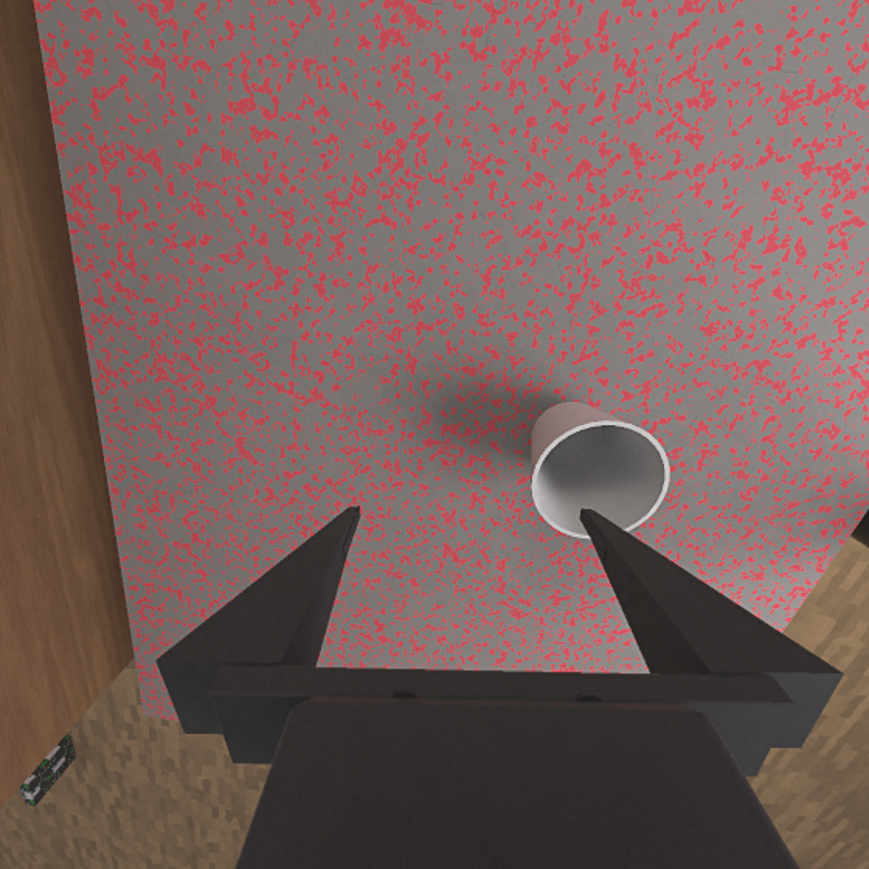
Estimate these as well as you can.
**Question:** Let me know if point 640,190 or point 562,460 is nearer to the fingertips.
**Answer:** point 562,460

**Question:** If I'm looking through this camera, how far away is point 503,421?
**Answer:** approx. 34.1 cm

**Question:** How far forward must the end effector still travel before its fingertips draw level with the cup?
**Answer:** approx. 17.2 cm

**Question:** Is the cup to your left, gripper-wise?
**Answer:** no

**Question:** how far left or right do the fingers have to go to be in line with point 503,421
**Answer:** right 4.3 cm

